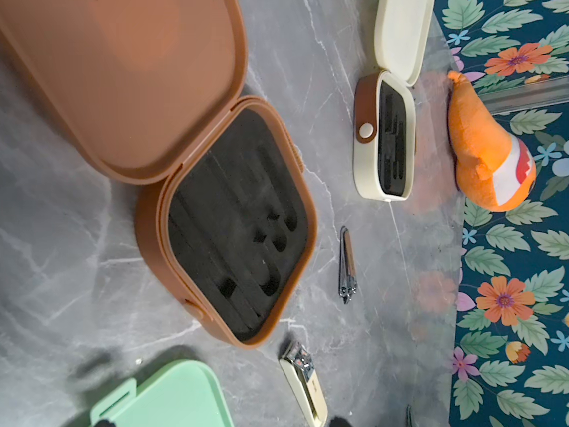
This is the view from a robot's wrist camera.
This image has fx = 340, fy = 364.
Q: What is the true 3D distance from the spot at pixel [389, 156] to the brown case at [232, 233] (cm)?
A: around 23 cm
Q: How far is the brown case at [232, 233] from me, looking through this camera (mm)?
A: around 175 mm
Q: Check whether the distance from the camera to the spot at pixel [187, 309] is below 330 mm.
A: yes
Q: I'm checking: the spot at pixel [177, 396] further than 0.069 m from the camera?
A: yes
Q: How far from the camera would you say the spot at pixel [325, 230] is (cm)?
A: around 28 cm
